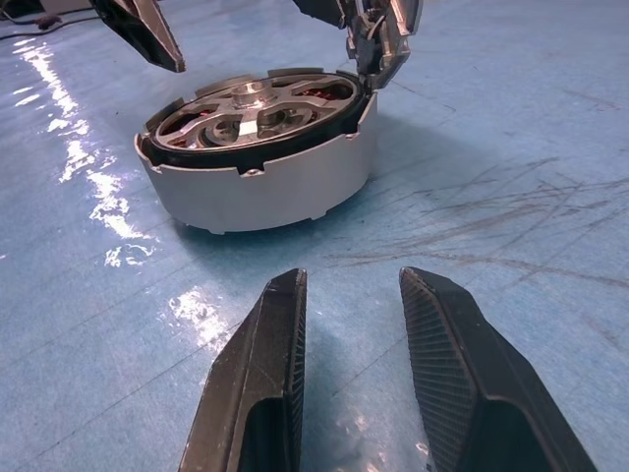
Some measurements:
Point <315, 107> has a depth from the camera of 14.4 centimetres.
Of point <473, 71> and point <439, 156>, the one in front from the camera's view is point <439, 156>.
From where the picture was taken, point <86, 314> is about 13.3 centimetres away.
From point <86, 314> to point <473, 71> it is 22.7 centimetres.
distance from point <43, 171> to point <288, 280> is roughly 20.5 centimetres
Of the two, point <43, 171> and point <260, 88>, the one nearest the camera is point <260, 88>.
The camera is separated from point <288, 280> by 8.7 centimetres.
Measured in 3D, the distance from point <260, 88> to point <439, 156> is 8.2 centimetres.
